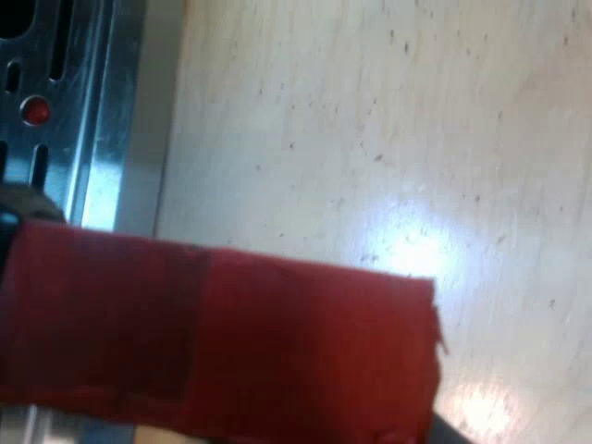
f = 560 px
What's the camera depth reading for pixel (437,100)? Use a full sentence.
The depth at pixel (437,100) is 25.7 centimetres.
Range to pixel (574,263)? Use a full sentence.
The camera's distance to pixel (574,263) comes out to 24.6 centimetres.
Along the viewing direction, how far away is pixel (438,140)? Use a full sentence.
The photo places pixel (438,140) at a depth of 25.5 centimetres.
